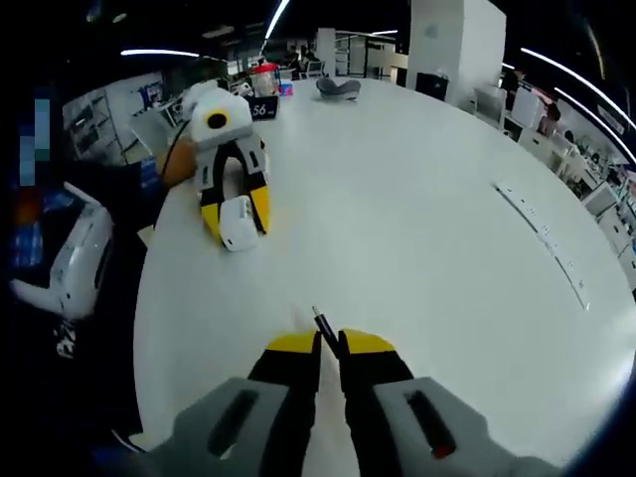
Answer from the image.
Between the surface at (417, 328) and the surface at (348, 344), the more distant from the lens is the surface at (417, 328).
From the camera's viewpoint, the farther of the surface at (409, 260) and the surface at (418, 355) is the surface at (409, 260).
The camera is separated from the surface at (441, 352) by 13.5 centimetres.
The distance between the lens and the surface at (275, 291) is 17.6 centimetres.
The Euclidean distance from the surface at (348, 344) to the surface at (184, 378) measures 14.7 centimetres.
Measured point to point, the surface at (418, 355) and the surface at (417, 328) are 2.3 centimetres apart.
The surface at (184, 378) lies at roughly 11.5 centimetres from the camera.
